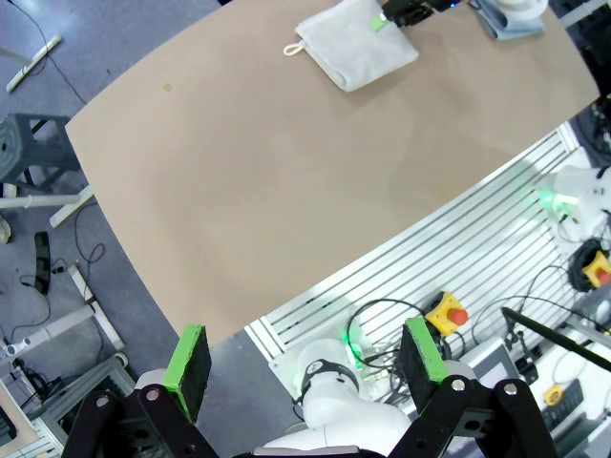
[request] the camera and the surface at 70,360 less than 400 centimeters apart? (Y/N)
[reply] Y.
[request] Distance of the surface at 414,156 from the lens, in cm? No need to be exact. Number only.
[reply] 64
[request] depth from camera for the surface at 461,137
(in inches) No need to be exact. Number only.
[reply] 25
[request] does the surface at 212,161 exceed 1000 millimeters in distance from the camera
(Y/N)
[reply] N.
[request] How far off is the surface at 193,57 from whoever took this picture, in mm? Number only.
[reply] 622
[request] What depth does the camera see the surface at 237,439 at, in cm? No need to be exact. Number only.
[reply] 167
